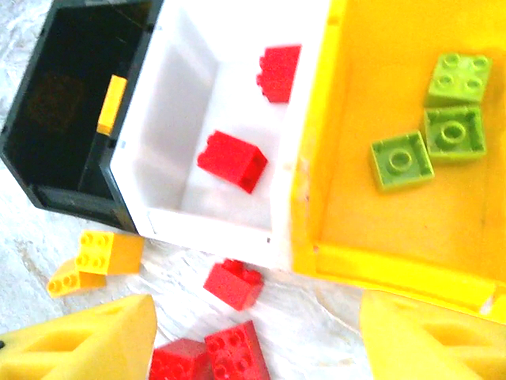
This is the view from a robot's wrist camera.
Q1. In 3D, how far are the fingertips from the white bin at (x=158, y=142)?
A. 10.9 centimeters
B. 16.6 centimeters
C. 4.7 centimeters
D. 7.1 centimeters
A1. B

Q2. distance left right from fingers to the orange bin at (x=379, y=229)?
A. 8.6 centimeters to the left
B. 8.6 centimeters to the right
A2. B

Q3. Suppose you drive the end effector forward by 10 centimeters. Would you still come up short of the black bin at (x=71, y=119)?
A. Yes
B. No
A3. A

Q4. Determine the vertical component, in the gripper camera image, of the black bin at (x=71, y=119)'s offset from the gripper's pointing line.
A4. 0.9 centimeters up

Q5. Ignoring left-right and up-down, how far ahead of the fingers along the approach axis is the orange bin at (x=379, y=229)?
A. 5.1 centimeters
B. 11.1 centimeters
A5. B

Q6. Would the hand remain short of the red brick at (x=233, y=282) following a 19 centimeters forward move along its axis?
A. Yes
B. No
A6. B

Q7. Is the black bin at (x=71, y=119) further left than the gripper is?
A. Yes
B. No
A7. A

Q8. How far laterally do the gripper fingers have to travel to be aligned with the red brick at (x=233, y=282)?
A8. 1.4 centimeters to the left

